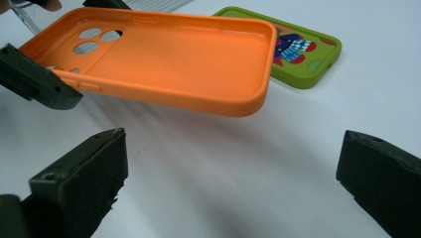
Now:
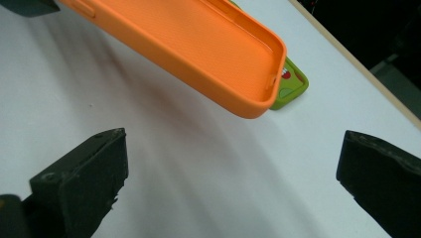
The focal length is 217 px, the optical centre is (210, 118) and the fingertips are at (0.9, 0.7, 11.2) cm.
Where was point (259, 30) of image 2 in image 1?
[244, 23]
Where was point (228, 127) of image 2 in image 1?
[263, 123]
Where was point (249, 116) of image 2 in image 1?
[248, 110]
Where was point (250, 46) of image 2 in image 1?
[241, 42]
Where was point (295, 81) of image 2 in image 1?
[324, 48]
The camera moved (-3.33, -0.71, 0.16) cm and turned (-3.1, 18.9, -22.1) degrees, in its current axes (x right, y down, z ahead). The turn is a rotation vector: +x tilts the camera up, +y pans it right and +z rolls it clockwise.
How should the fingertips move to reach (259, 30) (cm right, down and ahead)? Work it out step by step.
Same point in image 1: (244, 23)
Lens distortion: small
With the camera's turn undone = (244, 23) rotated by (3.1, -18.9, 22.1) degrees = (209, 18)
Disparity in x = 209 − 259 = -50 px
Pixels from centre = 209 − 210 = -1 px
Depth = (focal length × move right − pixels from centre × move ahead) ÷ disparity = (217 × (-3.33) − (-1) × 0.16) ÷ (-50) = (-722.61 − (-0.16)) ÷ (-50) = -722.45 ÷ (-50) = 14.4 cm
Right of the camera = (x − centre x) × depth ÷ focal length = (259 − 210) × 14.4 ÷ 217 = 3.3 cm
Down from the camera = (y − centre y) × depth ÷ focal length = (30 − 118) × 14.4 ÷ 217 = -5.8 cm
From the fingertips = (right, down, depth) − fingertips = (3.3, -5.8, 14.4) − (0.9, 0.7, 11.2) = (2.4, -6.5, 3.2) cm
Would closing now pinch that exact spot? no
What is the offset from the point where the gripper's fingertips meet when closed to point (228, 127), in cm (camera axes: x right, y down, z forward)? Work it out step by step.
Same point in image 1: (263, 123)
Lens distortion: small
With the camera's turn undone = (263, 123) rotated by (3.1, -18.9, 22.1) degrees = (189, 117)
Disparity in x = 189 − 228 = -39 px
Pixels from centre = 189 − 210 = -21 px
Depth = (focal length × move right − pixels from centre × move ahead) ÷ disparity = (217 × (-3.33) − (-21) × 0.16) ÷ (-39) = (-722.61 − (-3.36)) ÷ (-39) = -719.25 ÷ (-39) = 18.4 cm
Right of the camera = (x − centre x) × depth ÷ focal length = (228 − 210) × 18.4 ÷ 217 = 1.5 cm
Down from the camera = (y − centre y) × depth ÷ focal length = (127 − 118) × 18.4 ÷ 217 = 0.8 cm
From the fingertips = (right, down, depth) − fingertips = (1.5, 0.8, 18.4) − (0.9, 0.7, 11.2) = (0.6, 0.1, 7.2) cm
Would closing now pinch that exact spot? no
